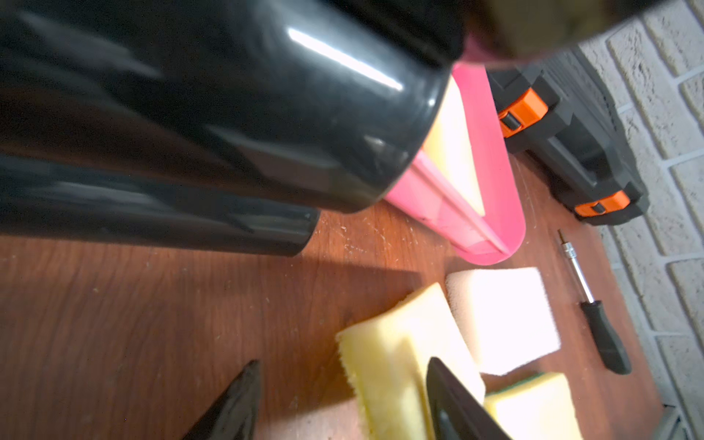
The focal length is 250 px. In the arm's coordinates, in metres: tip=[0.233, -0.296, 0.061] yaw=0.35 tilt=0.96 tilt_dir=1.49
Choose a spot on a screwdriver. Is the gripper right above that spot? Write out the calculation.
Screwdriver: at (593, 312)
Going straight down, the gripper lands at: (302, 356)
Gap right in the image ≈ 0.390 m
Gap up in the image ≈ 0.029 m
Image right, in the arm's axes = (cos(yaw), sin(yaw)) = (cos(0.35), sin(0.35)) = (0.939, 0.343)
Image up, in the arm's axes = (-sin(yaw), cos(yaw)) = (-0.343, 0.939)
Move = gap right × image right + gap up × image up = 0.390 × (0.939, 0.343) + 0.029 × (-0.343, 0.939) = (0.356, 0.161) m
Target = tip + move = (0.233, -0.296) + (0.356, 0.161) = (0.589, -0.135) m
Length of the move = √(0.356² + 0.161²) = 0.391 m
Lined up (within 0.02 m)? 0.391 ≥ 0.02, so no
